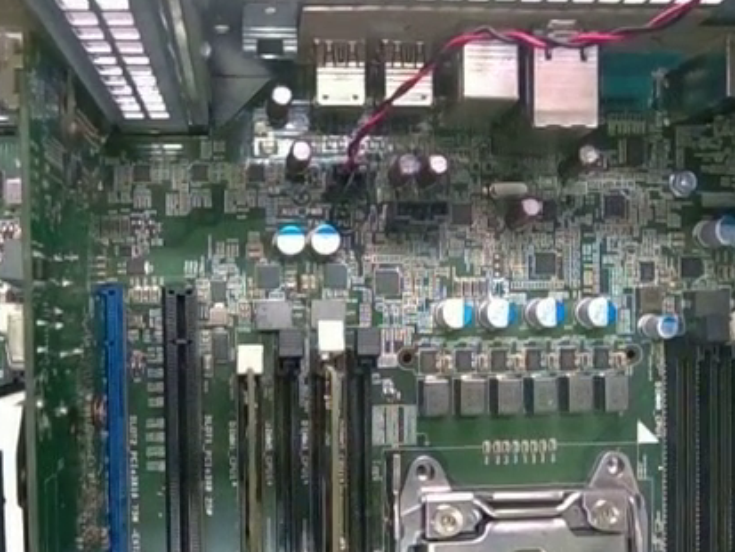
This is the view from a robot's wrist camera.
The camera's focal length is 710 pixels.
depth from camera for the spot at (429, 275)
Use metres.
Around 0.204 m.
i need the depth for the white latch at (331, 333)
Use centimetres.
The depth is 18.0 cm.
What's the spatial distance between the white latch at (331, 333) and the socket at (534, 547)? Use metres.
Roughly 0.085 m.
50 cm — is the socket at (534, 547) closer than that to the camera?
Yes.
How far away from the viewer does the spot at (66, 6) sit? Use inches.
The depth is 4.5 in.
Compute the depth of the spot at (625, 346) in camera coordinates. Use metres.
Estimated at 0.212 m.
